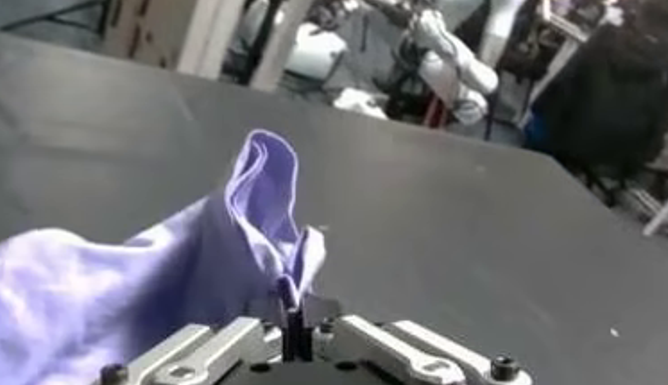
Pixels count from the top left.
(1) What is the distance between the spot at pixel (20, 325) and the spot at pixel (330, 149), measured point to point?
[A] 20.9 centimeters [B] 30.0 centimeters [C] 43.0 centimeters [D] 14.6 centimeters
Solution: C
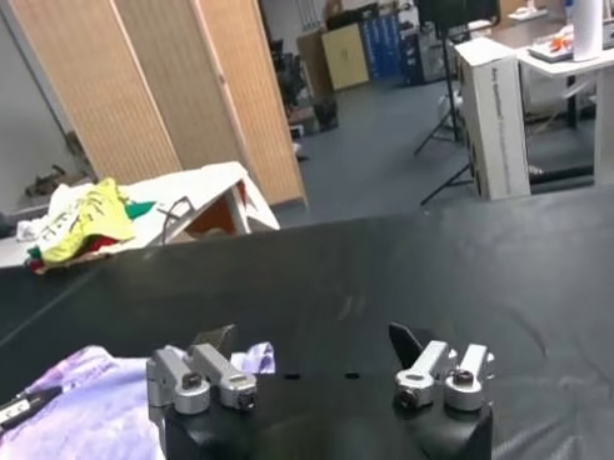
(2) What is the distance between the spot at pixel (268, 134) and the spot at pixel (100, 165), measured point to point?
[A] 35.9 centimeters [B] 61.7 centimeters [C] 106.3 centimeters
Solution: C
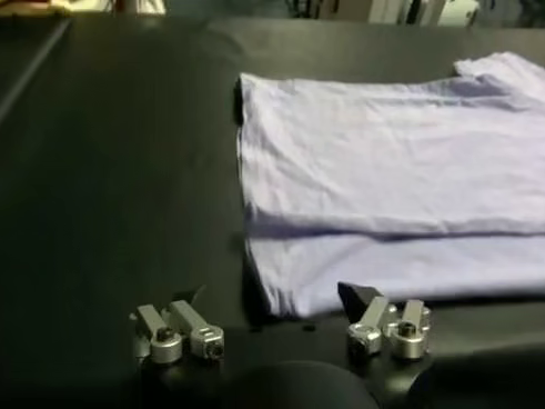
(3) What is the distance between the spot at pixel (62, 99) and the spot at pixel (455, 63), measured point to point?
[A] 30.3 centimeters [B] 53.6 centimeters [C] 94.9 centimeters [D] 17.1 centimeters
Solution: B
